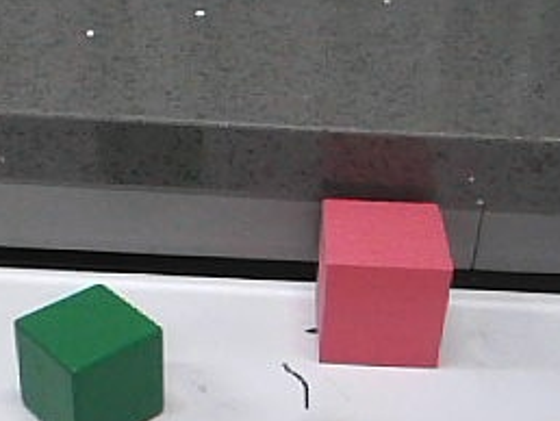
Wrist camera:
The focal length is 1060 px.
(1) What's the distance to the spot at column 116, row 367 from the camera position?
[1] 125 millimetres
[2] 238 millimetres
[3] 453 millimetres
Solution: 3
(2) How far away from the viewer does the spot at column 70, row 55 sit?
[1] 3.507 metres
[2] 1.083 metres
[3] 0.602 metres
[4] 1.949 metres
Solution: 3
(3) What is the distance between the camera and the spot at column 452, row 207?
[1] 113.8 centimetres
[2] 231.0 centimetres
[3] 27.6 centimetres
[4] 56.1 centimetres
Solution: 4
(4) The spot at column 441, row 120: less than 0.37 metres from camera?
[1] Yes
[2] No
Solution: 2
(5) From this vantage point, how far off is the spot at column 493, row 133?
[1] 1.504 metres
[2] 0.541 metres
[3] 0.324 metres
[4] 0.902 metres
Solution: 2
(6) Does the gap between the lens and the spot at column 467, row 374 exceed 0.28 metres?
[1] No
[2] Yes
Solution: 2
